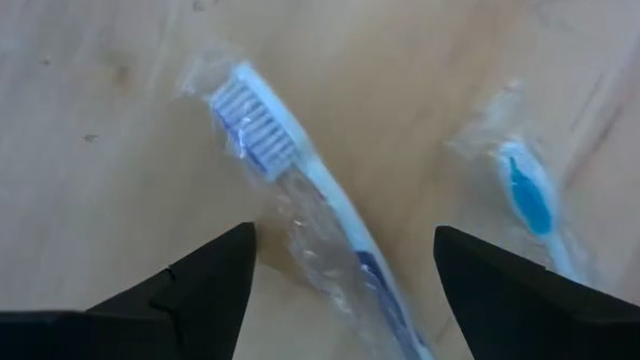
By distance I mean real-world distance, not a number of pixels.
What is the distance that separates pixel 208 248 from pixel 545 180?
0.308 feet

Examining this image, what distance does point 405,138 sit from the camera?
9.2 centimetres

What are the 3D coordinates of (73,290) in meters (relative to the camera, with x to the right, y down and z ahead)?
(-0.060, 0.027, 0.084)

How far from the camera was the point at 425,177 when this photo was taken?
95 mm

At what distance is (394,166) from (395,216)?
0.53 inches

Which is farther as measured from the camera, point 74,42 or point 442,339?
point 442,339

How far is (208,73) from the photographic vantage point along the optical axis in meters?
0.08

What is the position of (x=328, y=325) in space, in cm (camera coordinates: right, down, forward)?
(0.2, 4.1, 9.8)

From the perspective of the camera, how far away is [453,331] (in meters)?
0.10

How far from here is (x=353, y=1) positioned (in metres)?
0.09

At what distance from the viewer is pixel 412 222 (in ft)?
0.32

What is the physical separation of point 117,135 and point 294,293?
2.34 inches

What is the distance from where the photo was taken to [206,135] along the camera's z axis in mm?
84

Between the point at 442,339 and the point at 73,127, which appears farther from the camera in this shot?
the point at 442,339

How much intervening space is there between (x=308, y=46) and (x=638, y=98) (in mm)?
95

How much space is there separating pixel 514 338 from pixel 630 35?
0.09 m

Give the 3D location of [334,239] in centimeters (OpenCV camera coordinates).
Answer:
(0.4, 1.6, 9.3)

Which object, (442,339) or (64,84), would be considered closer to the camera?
(64,84)

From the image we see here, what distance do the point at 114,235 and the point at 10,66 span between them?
43 mm

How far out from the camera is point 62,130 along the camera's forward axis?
79 millimetres

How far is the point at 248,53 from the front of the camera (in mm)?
83
